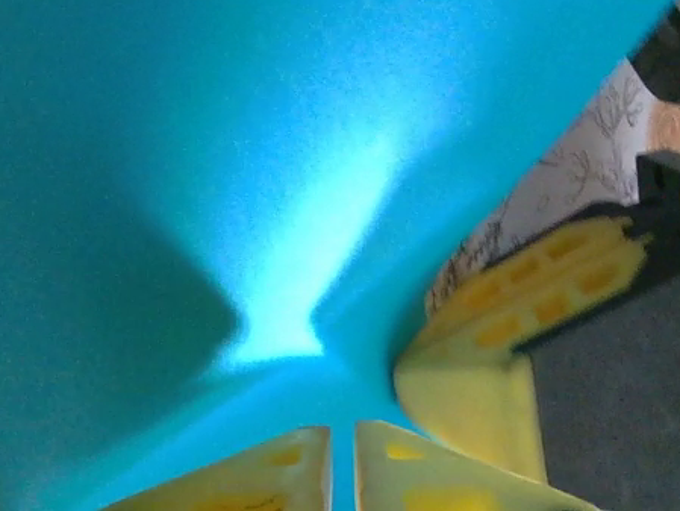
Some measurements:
(1) Which of the sheet seen at (223, 129) and the point at (673, 132) is at the front, depth-wise? Answer in a sentence.
Solution: Looking at the sheet seen at (223, 129) and the point at (673, 132), what sits nearer the lens is the sheet seen at (223, 129).
(2) Looking at this photo, what's the depth of the point at (100, 354)? Roughly is fine. Answer in a sentence.
Solution: The depth at the point at (100, 354) is 98 mm.
(3) Estimate, in the real 3D scene, the distance from the sheet seen at (223, 129) to the point at (100, 354). Roughly is fine. Answer in a sentence.
Solution: As the crow flies, the sheet seen at (223, 129) to the point at (100, 354) is 44 mm.
(4) Depth reading at the point at (138, 307)? Roughly is fine. Answer in a sentence.
Solution: The camera's distance to the point at (138, 307) comes out to 101 mm.
(5) Find out if the point at (320, 138) is farther than 180 mm from the camera
Answer yes or no.
Solution: No
(6) How far is the point at (453, 393) from where the picture was taken? Roughly is fine. Answer in a sentence.
Solution: In camera coordinates, the point at (453, 393) has a depth of 129 mm.
(7) distance from camera to the point at (8, 305)? Roughly is fine. Answer in a sentence.
Solution: From the viewpoint of this photo, the point at (8, 305) is 88 mm away.
(8) Estimate the distance between the camera and the point at (261, 20). Roughly is fine. Answer in a sentence.
Solution: The depth of the point at (261, 20) is 103 mm.
